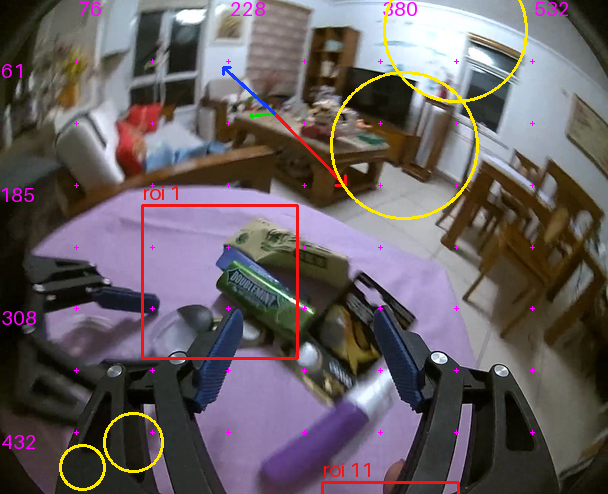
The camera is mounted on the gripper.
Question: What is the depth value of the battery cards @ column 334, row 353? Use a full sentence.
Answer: The battery cards @ column 334, row 353 have a depth from the camera of 16.8 centimetres.

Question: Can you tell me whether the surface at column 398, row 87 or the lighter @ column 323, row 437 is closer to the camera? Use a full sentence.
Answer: Of the surface at column 398, row 87 and the lighter @ column 323, row 437, the lower depth value goes to the lighter @ column 323, row 437.

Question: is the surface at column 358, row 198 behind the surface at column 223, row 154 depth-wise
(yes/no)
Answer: Yes

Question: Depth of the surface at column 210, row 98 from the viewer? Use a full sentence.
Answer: From where the picture was taken, the surface at column 210, row 98 is about 241.6 centimetres away.

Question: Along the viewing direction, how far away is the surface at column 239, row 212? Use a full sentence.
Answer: The surface at column 239, row 212 appears at a camera distance of 28.1 centimetres.

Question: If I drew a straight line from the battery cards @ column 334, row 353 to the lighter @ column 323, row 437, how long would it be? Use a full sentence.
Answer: The direct distance between the battery cards @ column 334, row 353 and the lighter @ column 323, row 437 works out to 6.8 centimetres.

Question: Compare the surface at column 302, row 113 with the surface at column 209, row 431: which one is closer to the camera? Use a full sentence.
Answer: Looking at the surface at column 302, row 113 and the surface at column 209, row 431, the camera sits closer to the surface at column 209, row 431.

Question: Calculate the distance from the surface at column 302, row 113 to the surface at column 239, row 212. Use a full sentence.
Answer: Measured point to point, the surface at column 302, row 113 and the surface at column 239, row 212 are 224.4 centimetres apart.

